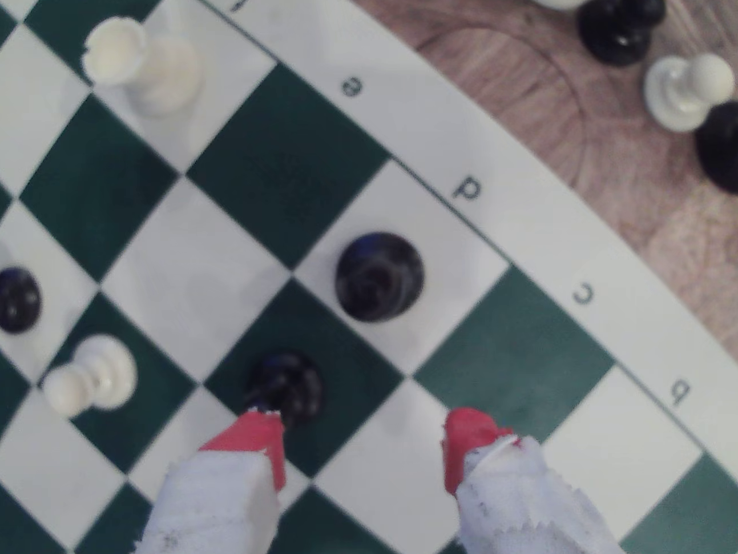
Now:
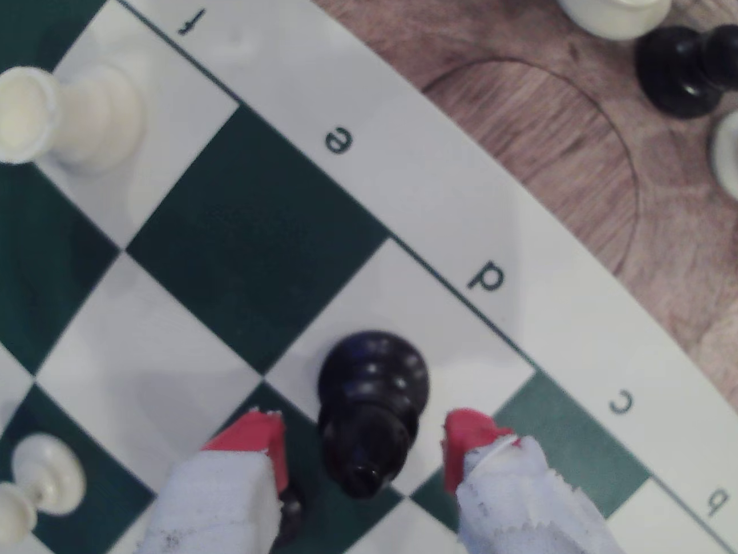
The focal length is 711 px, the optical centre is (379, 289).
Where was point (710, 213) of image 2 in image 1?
[647, 140]
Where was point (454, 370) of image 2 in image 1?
[444, 262]
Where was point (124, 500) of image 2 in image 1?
[168, 393]
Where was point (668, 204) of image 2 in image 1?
[610, 132]
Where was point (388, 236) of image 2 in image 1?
[390, 158]
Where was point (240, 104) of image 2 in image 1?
[277, 62]
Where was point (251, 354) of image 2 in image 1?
[283, 254]
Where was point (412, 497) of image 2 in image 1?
[414, 376]
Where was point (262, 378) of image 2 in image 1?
[291, 274]
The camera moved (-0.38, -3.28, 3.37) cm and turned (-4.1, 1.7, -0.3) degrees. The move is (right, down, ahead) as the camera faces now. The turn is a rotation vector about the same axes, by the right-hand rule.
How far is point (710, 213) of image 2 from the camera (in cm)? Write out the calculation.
Match in image 1: (647, 140)
Lens distortion: too large to triangulate
Depth ≈ 12.4 cm
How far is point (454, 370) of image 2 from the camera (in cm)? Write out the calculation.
Match in image 1: (444, 262)
Lens distortion: small
Without the rotation = (444, 262) rotated by (4.1, -1.7, 0.3) degrees = (423, 211)
Parallax in y = 211 − 370 = -159 px
Pixels from centre = 211 − 289 = -78 px
Depth = (focal length × move down − pixels from centre × move ahead) / parallax = (711 × (-3.28) − (-78) × 3.37) / (-159) = (-2332.08 − (-262.86)) / (-159) = -2069.22 / (-159) = 13.0 cm
